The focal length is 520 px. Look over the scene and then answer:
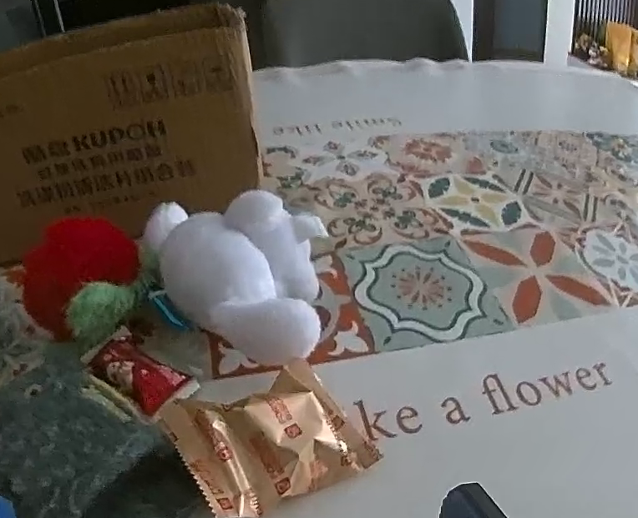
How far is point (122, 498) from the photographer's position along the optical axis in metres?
0.190

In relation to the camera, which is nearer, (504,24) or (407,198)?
(407,198)

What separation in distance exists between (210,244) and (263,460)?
122 millimetres

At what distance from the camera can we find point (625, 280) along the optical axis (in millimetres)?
343

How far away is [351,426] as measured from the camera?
235 mm

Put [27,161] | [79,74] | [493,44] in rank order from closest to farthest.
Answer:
[79,74]
[27,161]
[493,44]

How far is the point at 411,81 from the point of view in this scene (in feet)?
2.297

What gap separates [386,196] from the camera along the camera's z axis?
42.5cm

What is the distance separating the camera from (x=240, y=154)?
1.178ft

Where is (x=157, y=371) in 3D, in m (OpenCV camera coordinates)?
(-0.083, 0.057, 0.251)

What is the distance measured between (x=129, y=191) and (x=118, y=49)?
10.7cm

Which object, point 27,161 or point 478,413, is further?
point 27,161

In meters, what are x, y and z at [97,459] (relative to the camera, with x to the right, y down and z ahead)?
(-0.092, 0.083, 0.190)

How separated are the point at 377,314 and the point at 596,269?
18.5 centimetres

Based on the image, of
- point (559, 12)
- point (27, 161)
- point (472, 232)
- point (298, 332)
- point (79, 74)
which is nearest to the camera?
point (298, 332)

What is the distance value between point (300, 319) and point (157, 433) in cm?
8.8

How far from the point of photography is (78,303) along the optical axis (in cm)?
24.3

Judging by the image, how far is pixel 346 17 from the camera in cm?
82.2

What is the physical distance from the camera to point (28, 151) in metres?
0.313

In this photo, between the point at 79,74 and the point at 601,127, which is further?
the point at 601,127

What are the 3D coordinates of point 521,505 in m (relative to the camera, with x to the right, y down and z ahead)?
(0.100, 0.109, 0.209)

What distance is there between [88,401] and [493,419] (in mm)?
204

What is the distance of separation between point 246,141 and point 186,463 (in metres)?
0.232
